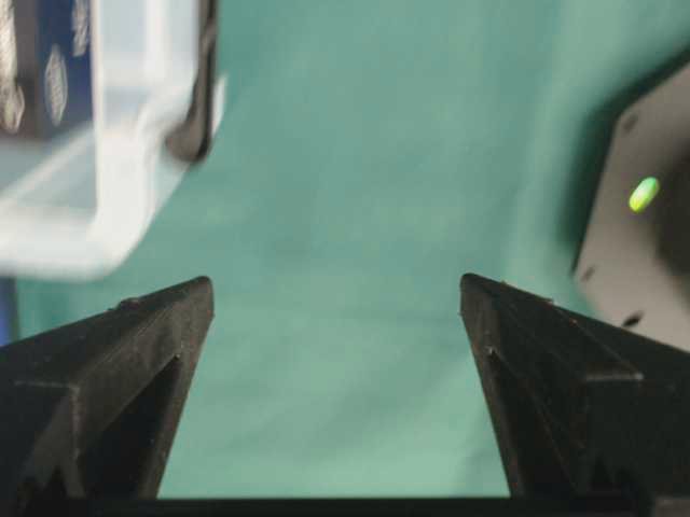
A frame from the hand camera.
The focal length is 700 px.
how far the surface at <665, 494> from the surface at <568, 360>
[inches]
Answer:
1.1 in
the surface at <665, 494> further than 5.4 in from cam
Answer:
no
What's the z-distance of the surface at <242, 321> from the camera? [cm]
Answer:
41.4 cm
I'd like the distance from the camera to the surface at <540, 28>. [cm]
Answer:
34.5 cm
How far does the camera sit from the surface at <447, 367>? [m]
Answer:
0.423 m
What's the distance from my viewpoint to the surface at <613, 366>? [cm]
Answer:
9.7 cm
